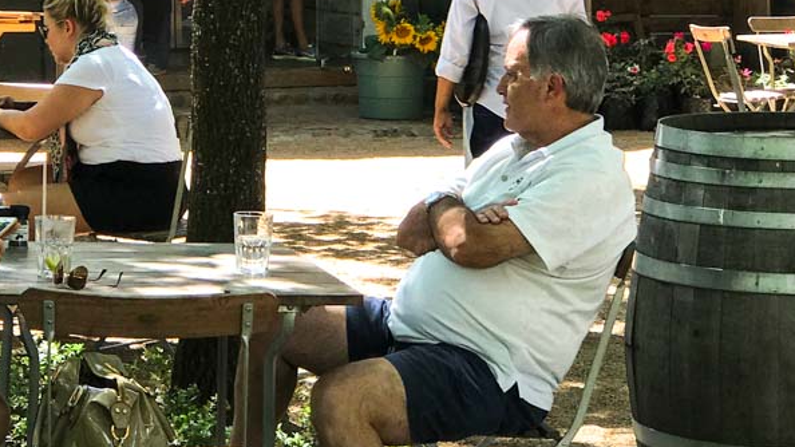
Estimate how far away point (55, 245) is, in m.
4.746
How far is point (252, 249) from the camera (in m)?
4.719
